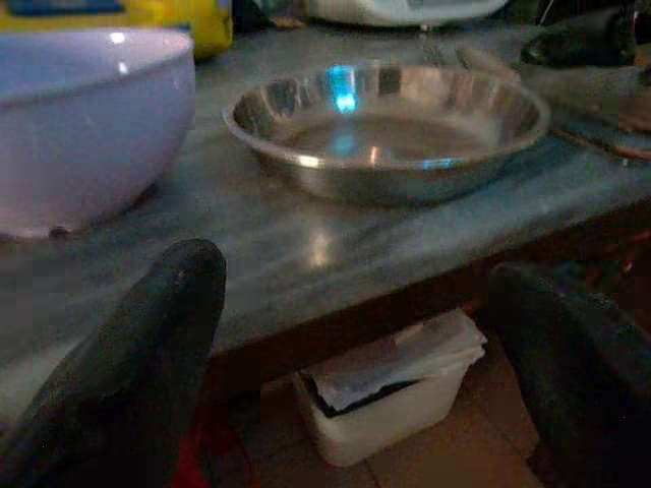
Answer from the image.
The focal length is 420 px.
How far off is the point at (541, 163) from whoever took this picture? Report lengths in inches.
8.2 in
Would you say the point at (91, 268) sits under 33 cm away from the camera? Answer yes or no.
yes
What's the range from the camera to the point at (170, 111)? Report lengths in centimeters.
16.0 cm
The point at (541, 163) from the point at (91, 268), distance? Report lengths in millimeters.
211 mm
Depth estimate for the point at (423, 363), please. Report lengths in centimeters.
68.7 cm
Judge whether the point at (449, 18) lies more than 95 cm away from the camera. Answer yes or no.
no
